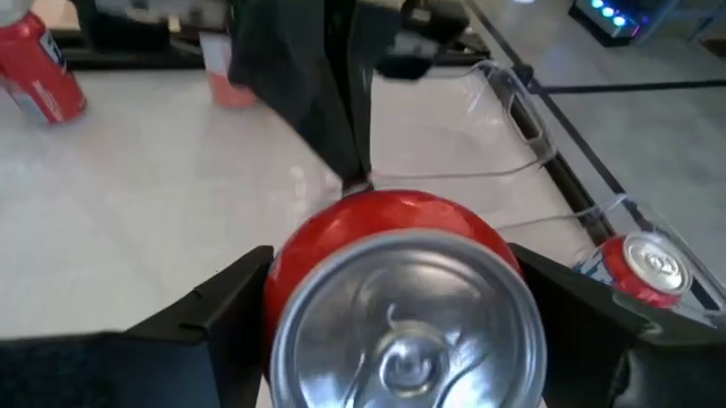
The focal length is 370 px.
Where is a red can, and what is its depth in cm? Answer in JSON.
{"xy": [399, 305], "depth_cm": 7.4}
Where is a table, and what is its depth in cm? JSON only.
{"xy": [149, 170], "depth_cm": 42.8}
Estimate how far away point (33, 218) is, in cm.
37.3
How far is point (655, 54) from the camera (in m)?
2.705
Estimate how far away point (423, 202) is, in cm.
8.9
